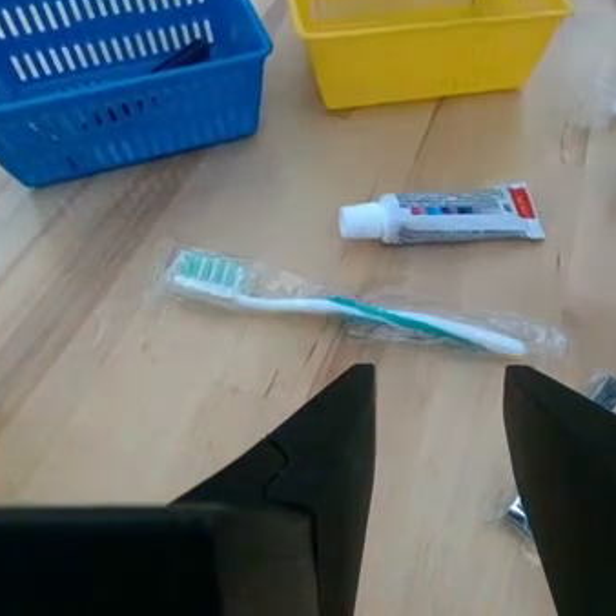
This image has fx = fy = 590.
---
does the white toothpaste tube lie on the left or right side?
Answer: right
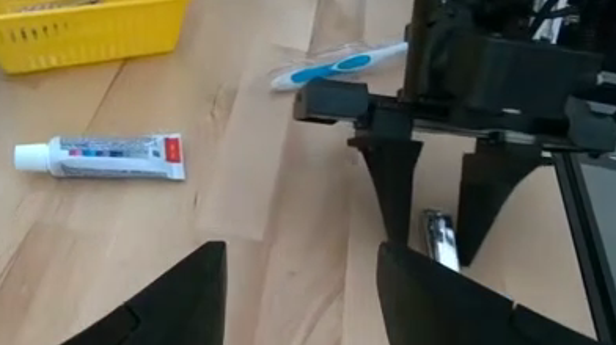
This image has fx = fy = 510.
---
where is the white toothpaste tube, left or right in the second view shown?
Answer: left
